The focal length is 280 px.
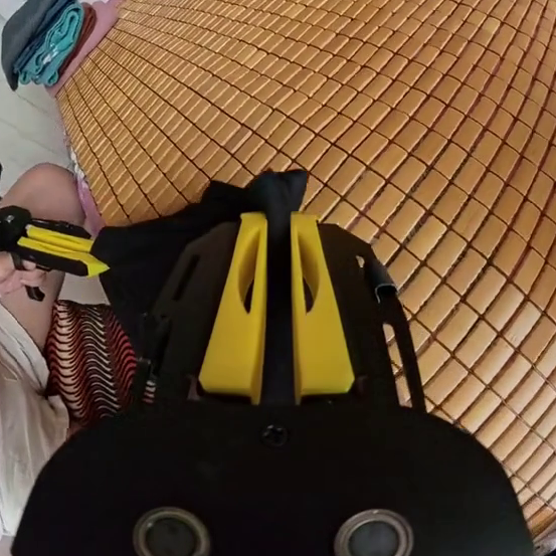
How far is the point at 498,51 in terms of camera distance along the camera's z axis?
0.207 metres

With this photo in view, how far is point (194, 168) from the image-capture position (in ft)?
1.090

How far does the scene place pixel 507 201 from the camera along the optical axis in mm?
209

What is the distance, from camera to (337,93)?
277mm

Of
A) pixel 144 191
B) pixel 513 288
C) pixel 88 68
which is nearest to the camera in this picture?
pixel 513 288

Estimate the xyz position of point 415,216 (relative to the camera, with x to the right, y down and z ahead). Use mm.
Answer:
(128, -52, 239)

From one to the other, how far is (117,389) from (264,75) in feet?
1.829

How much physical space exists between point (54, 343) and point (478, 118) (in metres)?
0.709

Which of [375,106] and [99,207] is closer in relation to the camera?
[375,106]

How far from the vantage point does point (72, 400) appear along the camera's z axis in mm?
398

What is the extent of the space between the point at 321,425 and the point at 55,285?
0.590 meters

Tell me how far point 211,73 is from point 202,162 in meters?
0.167

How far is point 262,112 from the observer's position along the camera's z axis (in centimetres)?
30.7

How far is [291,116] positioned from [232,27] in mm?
264

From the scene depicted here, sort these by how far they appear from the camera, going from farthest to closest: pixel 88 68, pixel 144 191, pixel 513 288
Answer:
1. pixel 88 68
2. pixel 144 191
3. pixel 513 288

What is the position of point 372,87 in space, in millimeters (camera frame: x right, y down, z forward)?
(111, -212, 263)

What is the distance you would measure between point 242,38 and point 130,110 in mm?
241

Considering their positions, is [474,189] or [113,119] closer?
[474,189]

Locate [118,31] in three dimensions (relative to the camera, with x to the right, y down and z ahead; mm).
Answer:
(-468, -663, 514)

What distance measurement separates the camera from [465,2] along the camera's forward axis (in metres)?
0.219

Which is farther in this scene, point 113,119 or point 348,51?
point 113,119

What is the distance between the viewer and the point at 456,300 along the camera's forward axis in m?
0.221

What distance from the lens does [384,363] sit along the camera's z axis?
67 mm
